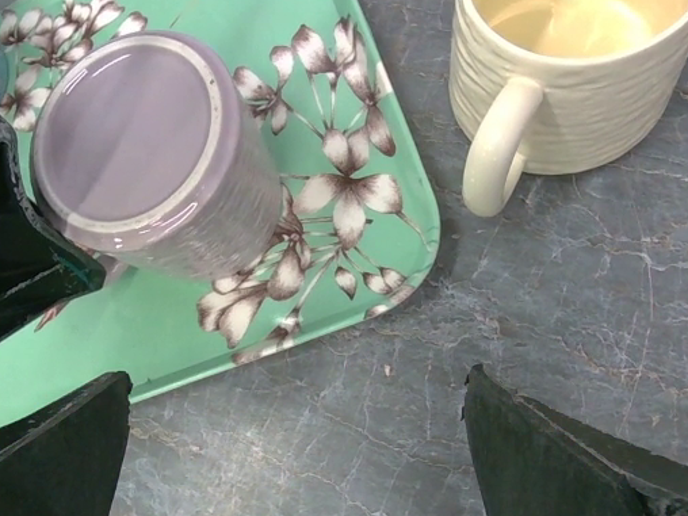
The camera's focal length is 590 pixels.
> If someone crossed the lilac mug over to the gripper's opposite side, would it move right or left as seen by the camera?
right
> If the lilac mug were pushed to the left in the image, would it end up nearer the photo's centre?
no
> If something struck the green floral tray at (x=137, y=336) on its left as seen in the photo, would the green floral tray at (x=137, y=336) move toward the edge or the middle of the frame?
the middle
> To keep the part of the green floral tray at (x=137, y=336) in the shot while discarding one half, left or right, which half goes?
right
